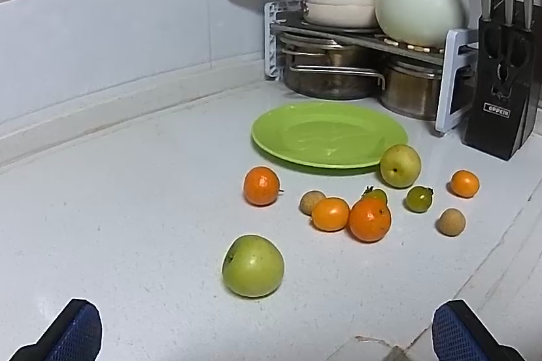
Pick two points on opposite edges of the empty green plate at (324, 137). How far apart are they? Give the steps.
Actual size ~ 22.3 cm
Opposite edges: (250, 131), (408, 143)
Size in pixels = sqrt((408 - 250)**2 + (143 - 131)**2) = 158 px
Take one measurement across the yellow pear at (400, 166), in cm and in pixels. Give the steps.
Actual size ~ 4.9 cm
Opposite edges: (382, 156), (418, 177)
Size in pixels = sqrt((418 - 382)**2 + (177 - 156)**2) = 42 px
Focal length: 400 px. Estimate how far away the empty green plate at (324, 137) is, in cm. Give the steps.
Distance from the camera = focal length * actual size / size in pixels = 400 * 22.3 / 158 = 56.5 cm
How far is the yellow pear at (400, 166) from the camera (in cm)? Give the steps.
Distance from the camera = focal length * actual size / size in pixels = 400 * 4.9 / 42 = 46.7 cm
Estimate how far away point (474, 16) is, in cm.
64.8
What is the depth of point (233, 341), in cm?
28.8
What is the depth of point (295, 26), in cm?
72.4
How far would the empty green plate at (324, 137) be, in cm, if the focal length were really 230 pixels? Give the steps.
Distance from the camera = focal length * actual size / size in pixels = 230 * 22.3 / 158 = 32.5 cm
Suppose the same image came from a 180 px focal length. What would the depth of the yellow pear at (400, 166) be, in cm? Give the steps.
Distance from the camera = focal length * actual size / size in pixels = 180 * 4.9 / 42 = 21.0 cm
